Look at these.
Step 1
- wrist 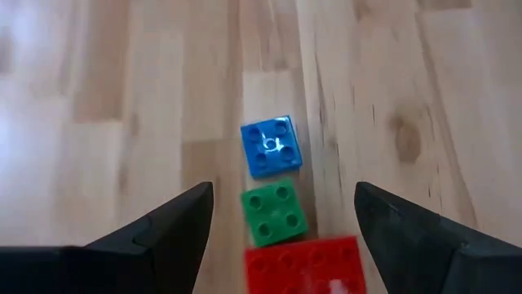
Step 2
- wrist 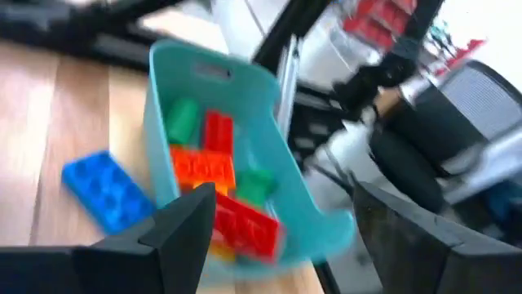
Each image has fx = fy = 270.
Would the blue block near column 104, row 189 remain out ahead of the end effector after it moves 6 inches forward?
nope

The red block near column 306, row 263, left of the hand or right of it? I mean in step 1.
right

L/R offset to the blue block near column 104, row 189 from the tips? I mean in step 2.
4.9 inches to the left

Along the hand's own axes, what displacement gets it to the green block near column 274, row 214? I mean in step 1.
0.1 inches to the left, 1.2 inches down and 1.2 inches forward

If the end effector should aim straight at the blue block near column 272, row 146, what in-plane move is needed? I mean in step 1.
0.2 inches to the left and 0.1 inches up

